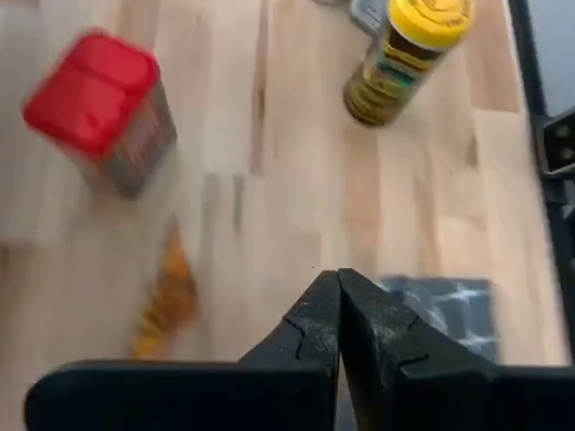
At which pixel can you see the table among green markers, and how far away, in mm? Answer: I can't spot any table among green markers.
Find the orange packet and give the pixel. Answer: (164,301)
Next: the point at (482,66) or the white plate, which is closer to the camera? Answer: This photo doesn't show any white plate.
